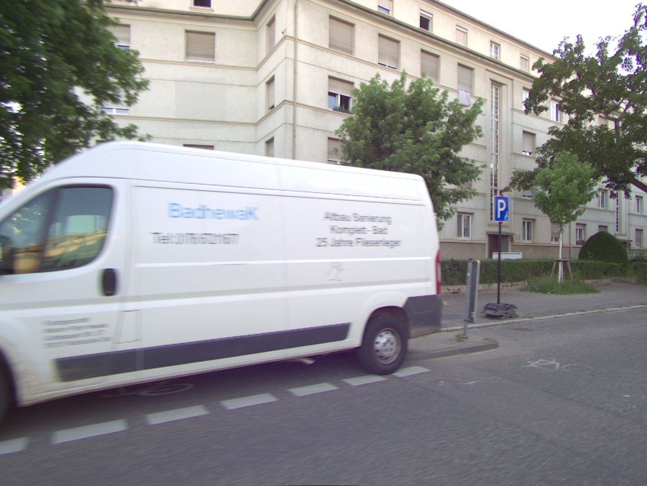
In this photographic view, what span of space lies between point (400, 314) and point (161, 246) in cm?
304

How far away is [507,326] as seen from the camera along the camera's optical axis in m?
8.31

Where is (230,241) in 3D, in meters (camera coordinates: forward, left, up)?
(3.89, 0.91, 0.01)

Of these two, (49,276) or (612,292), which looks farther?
(612,292)

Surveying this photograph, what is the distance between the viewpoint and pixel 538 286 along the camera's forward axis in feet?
51.1

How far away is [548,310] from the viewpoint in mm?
10748

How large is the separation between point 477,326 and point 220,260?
20.7 feet

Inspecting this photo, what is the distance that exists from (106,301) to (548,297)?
13880mm

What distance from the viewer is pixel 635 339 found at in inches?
269

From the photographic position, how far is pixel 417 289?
5.12 metres

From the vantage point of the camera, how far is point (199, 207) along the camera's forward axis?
12.4 feet

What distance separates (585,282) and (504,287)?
3.83m

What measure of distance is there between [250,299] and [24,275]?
72.4 inches

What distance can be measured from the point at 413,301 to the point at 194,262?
2.79 metres

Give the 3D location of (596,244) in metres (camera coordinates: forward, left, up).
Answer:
(24.29, -16.63, -0.09)

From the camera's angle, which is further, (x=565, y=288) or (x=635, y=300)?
(x=565, y=288)

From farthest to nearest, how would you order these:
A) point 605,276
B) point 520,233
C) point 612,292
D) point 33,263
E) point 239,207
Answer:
point 520,233 → point 605,276 → point 612,292 → point 239,207 → point 33,263

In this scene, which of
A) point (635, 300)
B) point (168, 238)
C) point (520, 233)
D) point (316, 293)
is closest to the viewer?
point (168, 238)

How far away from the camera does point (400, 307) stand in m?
5.03

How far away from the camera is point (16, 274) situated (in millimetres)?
2990

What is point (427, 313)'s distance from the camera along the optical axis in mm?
5147

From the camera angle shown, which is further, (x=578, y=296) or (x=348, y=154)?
(x=578, y=296)

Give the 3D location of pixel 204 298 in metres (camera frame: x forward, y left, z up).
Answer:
(3.74, 1.12, -0.50)
